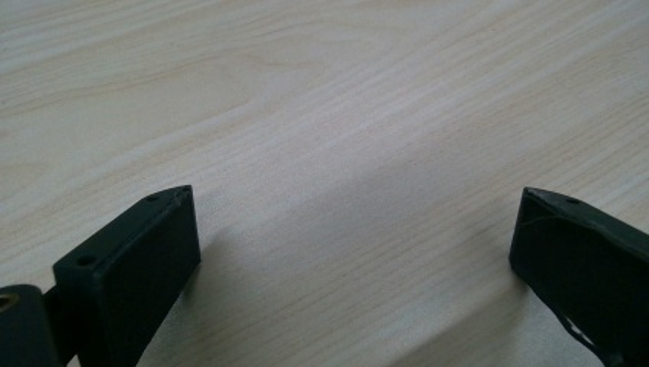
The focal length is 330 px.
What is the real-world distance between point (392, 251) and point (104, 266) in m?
0.07

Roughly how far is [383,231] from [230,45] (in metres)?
0.10

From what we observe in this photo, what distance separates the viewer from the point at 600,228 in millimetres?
65

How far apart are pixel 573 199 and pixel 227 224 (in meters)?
0.09

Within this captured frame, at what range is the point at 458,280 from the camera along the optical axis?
0.10 metres

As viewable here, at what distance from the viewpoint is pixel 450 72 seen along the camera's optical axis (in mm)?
133

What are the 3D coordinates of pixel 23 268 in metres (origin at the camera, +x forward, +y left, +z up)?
(0.099, 0.090, -0.026)

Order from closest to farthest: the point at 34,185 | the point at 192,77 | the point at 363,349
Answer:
the point at 363,349 → the point at 34,185 → the point at 192,77

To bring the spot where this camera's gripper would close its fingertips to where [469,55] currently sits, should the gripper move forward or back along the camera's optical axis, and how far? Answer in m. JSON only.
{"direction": "forward", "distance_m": 0.025}

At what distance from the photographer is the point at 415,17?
0.15m

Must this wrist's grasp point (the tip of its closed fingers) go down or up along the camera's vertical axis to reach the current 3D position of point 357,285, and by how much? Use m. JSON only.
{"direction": "down", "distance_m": 0.023}

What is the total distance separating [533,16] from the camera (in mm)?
149

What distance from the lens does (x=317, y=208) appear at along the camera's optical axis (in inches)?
4.21

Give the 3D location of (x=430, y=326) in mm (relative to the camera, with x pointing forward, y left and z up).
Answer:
(92, -30, -40)

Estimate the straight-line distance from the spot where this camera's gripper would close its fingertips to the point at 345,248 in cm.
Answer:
1.8

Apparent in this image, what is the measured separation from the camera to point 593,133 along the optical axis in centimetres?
12.0

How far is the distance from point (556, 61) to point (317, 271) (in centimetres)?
13.0

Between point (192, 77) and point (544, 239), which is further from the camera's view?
point (192, 77)

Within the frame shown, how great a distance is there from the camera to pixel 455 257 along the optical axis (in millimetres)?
100

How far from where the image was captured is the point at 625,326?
61 millimetres

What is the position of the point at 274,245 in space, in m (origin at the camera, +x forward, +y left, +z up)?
(0.102, 0.015, -0.019)

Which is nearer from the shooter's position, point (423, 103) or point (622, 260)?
point (622, 260)

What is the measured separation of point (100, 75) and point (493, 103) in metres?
0.16

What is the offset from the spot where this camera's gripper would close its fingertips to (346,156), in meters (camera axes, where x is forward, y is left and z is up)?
(0.003, 0.002, 0.016)

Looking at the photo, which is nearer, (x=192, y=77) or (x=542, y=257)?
(x=542, y=257)

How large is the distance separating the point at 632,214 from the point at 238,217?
0.418ft

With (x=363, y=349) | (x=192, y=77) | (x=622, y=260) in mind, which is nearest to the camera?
(x=622, y=260)
